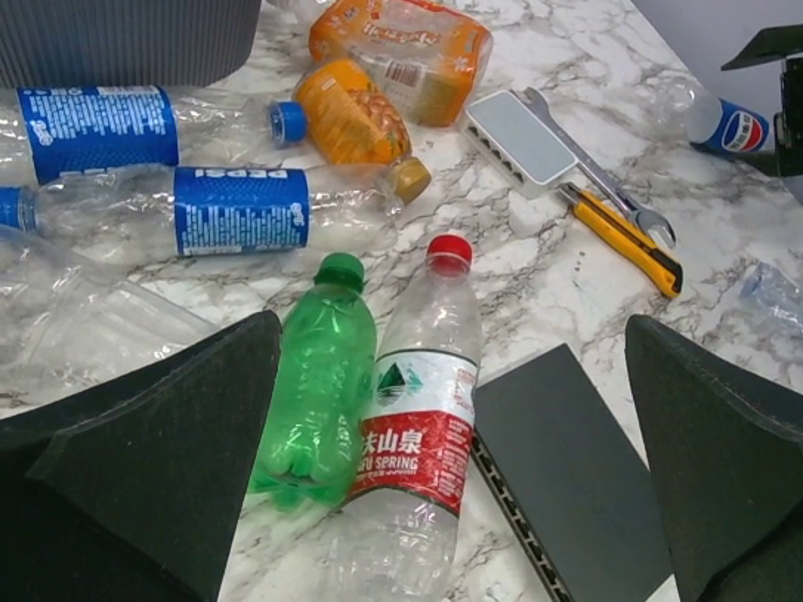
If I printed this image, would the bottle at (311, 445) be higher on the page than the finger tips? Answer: No.
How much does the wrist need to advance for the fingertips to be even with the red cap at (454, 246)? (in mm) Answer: Looks like 183mm.
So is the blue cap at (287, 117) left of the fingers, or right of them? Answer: Left, I think.
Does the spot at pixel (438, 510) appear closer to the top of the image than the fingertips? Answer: No.
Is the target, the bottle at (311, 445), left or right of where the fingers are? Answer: Left, judging by the image.
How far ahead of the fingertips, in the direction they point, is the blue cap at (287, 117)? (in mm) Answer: The blue cap at (287, 117): 265mm.
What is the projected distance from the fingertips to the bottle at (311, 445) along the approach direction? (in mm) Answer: Around 26mm forward.
